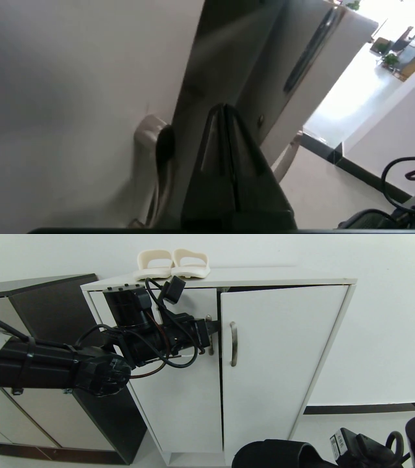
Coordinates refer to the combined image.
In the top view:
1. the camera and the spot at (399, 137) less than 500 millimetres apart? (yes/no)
No
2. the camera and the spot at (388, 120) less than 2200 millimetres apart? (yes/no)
Yes
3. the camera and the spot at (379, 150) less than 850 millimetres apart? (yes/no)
No
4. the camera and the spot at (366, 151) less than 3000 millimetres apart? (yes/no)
Yes
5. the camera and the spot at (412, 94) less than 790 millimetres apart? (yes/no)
No
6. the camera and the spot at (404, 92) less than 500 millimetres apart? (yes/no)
No
